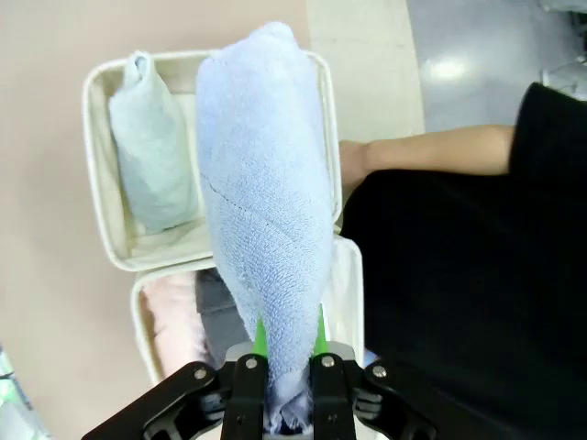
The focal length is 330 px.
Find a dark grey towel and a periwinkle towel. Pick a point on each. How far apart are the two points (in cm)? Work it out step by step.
Dark grey towel: pixel (221, 320), depth ≈ 36.0 cm
Periwinkle towel: pixel (261, 155), depth ≈ 14.5 cm
Offset in the image plane ≈ 15.3 cm
Depth offset = 36.0 - 14.5 = 21.5 cm
Total distance = sqrt(offset in the image plane^2 + depth offset^2) = sqrt(15.3^2 + 21.5^2) = 26.4 cm
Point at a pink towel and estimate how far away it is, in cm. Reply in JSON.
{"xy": [180, 336], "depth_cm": 39.5}
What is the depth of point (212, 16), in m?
0.411
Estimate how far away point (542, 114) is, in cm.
30.5
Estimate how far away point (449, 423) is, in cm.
7.1
